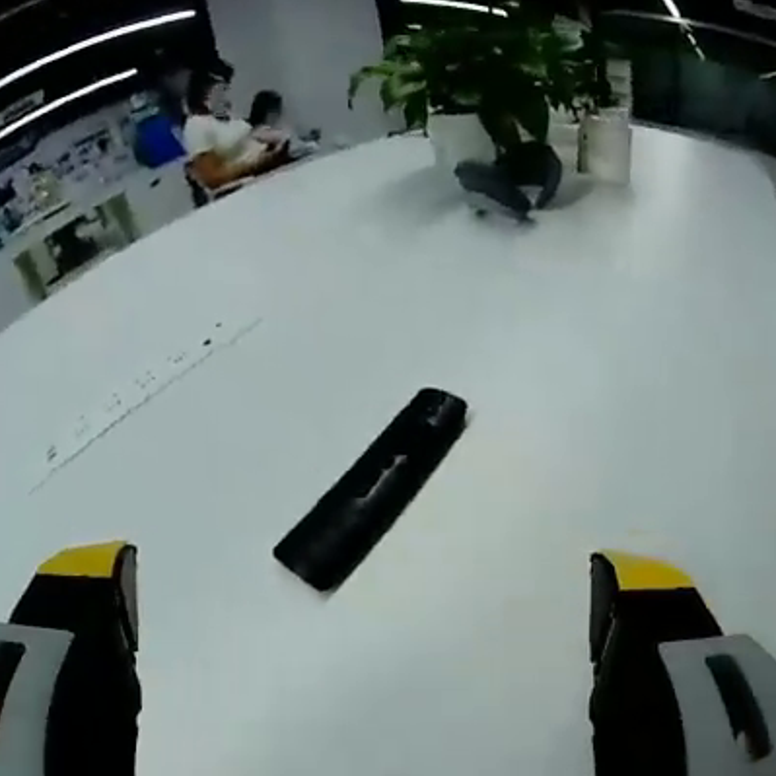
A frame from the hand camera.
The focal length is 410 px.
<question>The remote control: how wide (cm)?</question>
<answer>about 3.9 centimetres</answer>
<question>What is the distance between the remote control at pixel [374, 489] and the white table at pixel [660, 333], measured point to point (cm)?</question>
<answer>about 27.3 centimetres</answer>
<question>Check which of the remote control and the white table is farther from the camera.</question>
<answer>the white table</answer>
